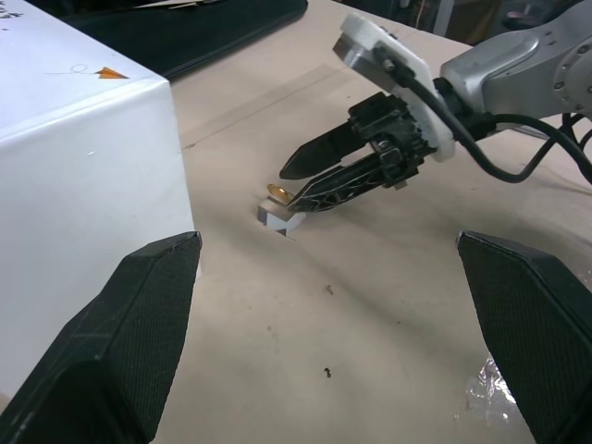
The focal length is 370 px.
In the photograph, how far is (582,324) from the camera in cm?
5.9

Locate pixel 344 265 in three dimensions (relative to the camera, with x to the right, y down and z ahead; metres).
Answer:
(0.036, 0.031, 0.269)

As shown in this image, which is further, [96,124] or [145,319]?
[96,124]

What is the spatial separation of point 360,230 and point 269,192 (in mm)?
83

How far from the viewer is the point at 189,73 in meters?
0.47

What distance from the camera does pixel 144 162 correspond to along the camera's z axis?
166 millimetres

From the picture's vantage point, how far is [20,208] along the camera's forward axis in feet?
0.43

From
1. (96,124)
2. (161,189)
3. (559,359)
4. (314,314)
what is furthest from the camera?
(314,314)

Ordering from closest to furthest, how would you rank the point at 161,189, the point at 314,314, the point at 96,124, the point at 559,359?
the point at 559,359
the point at 96,124
the point at 161,189
the point at 314,314

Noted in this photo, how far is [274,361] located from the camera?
21.7 cm

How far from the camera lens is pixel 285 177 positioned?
306 millimetres

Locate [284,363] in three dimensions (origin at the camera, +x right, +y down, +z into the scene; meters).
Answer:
(-0.007, 0.083, 0.216)

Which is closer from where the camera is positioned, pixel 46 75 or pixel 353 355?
pixel 46 75

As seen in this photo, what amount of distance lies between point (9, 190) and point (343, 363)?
18.6 centimetres

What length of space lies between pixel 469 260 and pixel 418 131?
0.545 feet

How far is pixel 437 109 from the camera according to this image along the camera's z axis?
217 millimetres

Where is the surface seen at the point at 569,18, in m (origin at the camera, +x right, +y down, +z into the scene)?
(0.168, -0.127, 0.219)

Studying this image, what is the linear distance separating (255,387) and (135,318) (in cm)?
16.2

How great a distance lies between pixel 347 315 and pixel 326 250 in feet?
0.18

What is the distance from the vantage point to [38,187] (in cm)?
13.3

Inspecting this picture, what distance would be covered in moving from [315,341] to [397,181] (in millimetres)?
124

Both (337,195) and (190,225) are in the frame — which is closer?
(190,225)

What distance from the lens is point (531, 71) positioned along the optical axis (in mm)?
221
